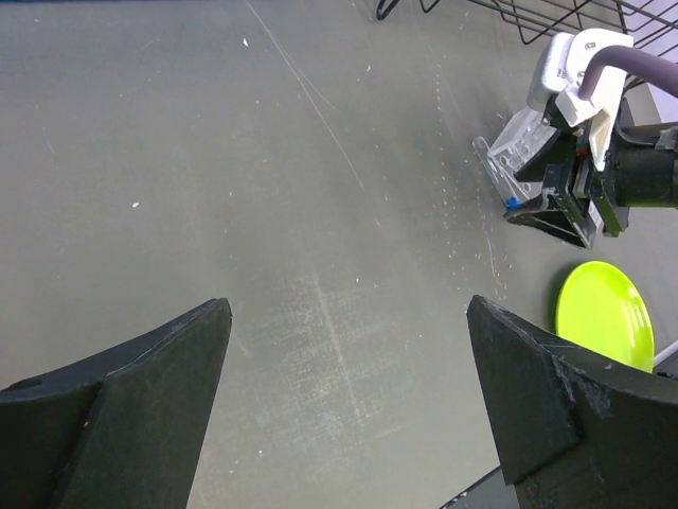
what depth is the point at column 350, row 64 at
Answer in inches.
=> 14.6
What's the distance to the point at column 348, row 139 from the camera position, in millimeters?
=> 354
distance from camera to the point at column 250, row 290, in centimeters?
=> 29.4
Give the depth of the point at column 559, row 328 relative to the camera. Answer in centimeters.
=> 40.1
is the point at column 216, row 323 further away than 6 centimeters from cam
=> yep
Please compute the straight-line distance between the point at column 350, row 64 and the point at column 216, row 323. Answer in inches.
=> 12.1
